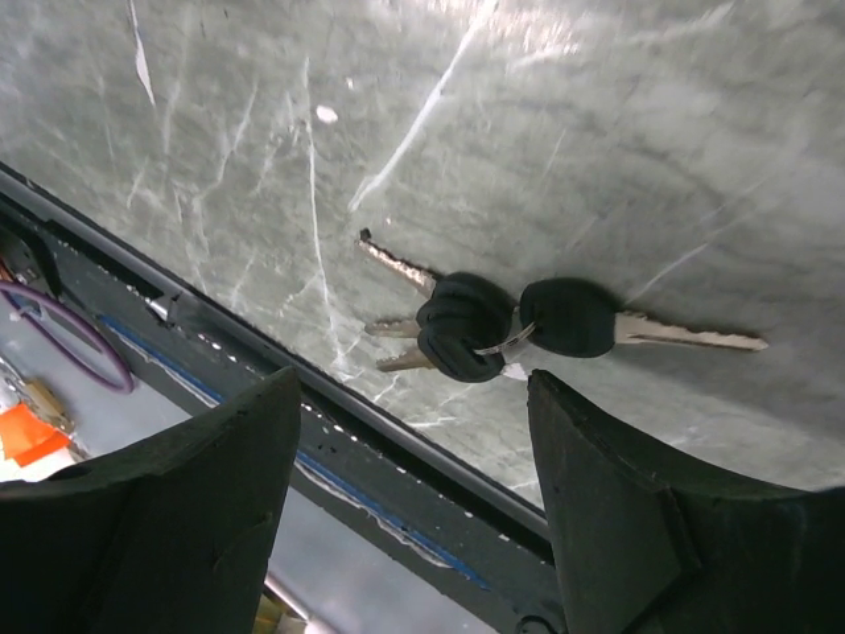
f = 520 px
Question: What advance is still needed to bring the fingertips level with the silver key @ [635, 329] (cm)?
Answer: Approx. 1.0 cm.

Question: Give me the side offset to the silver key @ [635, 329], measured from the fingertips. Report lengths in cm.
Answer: Right 6.3 cm.

